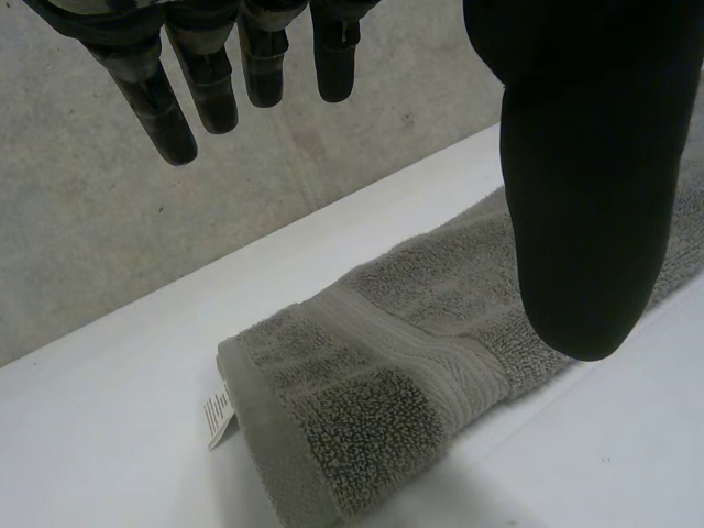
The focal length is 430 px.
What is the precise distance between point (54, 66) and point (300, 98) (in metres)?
0.313

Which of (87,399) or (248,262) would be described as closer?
(87,399)

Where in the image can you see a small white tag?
(221,414)

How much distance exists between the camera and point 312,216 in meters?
0.678

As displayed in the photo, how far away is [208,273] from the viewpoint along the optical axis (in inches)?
23.76

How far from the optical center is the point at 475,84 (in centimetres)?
77.5

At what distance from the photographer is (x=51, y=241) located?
0.555m

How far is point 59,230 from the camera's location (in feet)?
1.825

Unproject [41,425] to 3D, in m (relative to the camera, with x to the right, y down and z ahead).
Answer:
(-0.272, 0.138, 0.373)

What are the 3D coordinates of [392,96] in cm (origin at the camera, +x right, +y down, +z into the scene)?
(6.5, -28.4, 71.2)

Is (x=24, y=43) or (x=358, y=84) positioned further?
(x=358, y=84)

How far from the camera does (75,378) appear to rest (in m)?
0.438

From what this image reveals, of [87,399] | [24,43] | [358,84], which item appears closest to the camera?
[87,399]

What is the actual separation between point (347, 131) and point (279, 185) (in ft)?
0.462

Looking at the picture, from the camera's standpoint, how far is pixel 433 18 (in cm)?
71.5

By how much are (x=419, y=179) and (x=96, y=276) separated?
0.479 m

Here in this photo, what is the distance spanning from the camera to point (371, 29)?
674 mm

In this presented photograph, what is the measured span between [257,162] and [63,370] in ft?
1.204
